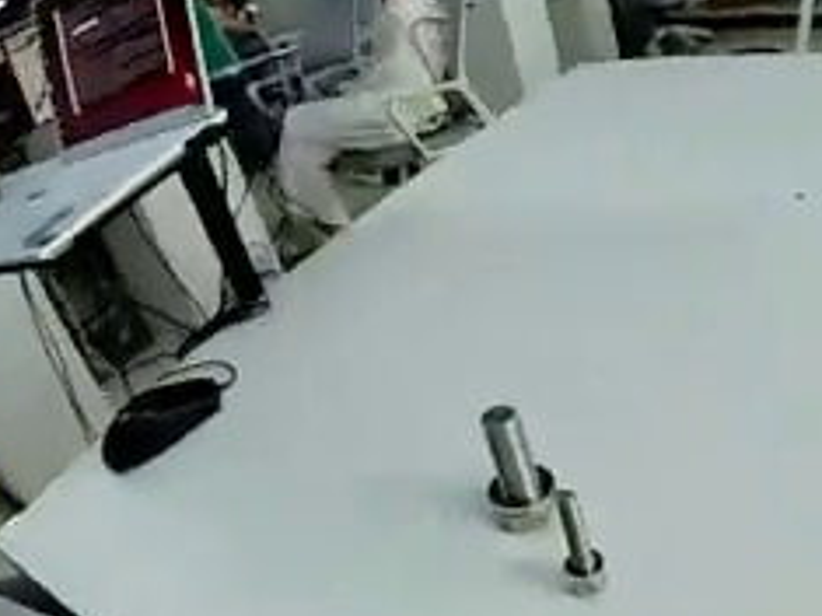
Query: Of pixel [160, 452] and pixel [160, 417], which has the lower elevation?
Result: Pixel [160, 452].
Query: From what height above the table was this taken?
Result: 0.280 m.
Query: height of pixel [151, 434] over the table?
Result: 0.016 m.
